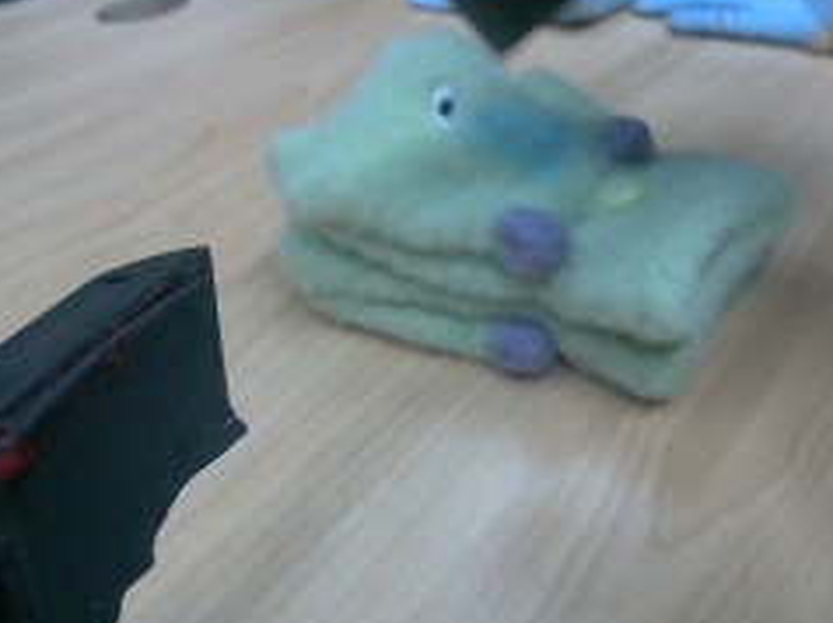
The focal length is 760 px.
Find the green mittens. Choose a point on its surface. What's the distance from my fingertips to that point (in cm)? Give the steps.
Where the fingertips would meet: pixel (582, 306), depth ~ 11.4 cm
Green mittens: pixel (530, 211), depth ~ 16.0 cm
Forward = object depth - fingertip depth = 16.0 - 11.4 = 4.6 cm
Right of the fingertips ~ -0.7 cm
Down from the fingertips ~ -1.7 cm
Straight-line distance = sqrt(forward**2 + right**2 + down**2) = sqrt(4.6**2 + (-0.7)**2 + (-1.7)**2) = 5.0 cm
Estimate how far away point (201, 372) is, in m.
0.09
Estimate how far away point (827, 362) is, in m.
0.17
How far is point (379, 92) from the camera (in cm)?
18.4
